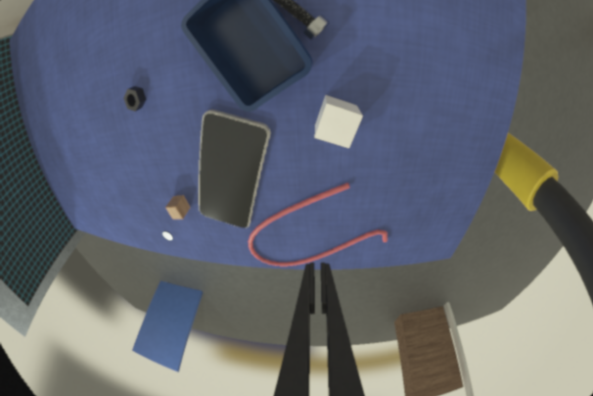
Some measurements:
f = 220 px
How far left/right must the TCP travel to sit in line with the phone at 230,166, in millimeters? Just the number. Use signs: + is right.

-95

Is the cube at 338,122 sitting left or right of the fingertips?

right

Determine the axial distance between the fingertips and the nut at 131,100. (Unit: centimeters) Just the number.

14.8

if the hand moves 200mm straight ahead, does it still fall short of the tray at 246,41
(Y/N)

N.

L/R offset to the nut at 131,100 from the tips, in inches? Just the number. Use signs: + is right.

-8.7

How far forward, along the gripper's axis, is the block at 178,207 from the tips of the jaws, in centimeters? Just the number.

13.1

